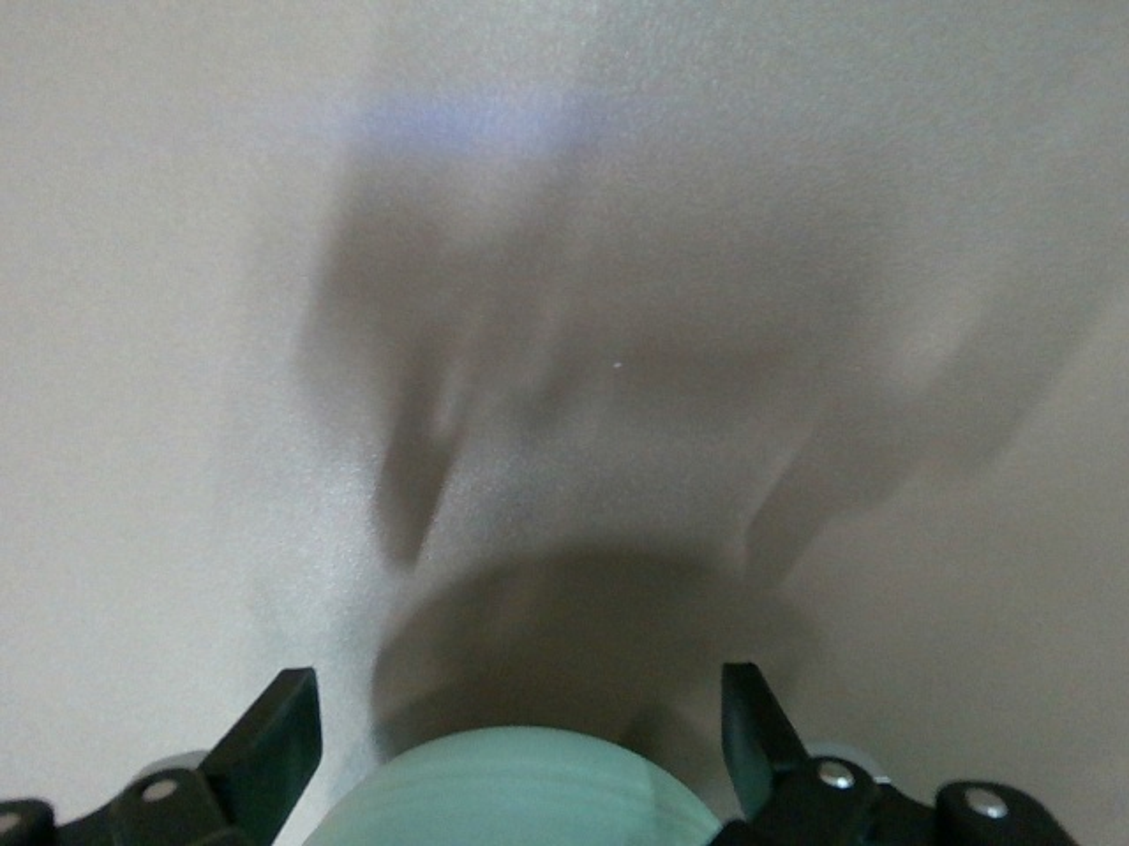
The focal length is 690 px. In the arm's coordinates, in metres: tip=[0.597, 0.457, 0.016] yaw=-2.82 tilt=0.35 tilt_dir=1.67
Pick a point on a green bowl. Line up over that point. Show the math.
Green bowl: at (491, 785)
Going straight down, the gripper lands at: (524, 674)
Offset right in the image ≈ -0.003 m
Offset up in the image ≈ -0.004 m
Image right, in the arm's axes = (cos(yaw), sin(yaw)) = (cos(-2.82), sin(-2.82)) = (-0.949, -0.316)
Image up, in the arm's axes = (-sin(yaw), cos(yaw)) = (0.316, -0.949)
Move = offset right × image right + offset up × image up = -0.003 × (-0.949, -0.316) + (-0.004) × (0.316, -0.949) = (0.002, 0.005) m
Target = tip + move = (0.597, 0.457) + (0.002, 0.005) = (0.599, 0.462) m
Distance to move = √(0.002² + 0.005²) = 0.005 m
Lined up already (within 0.02 m)? 0.005 < 0.02, so yes
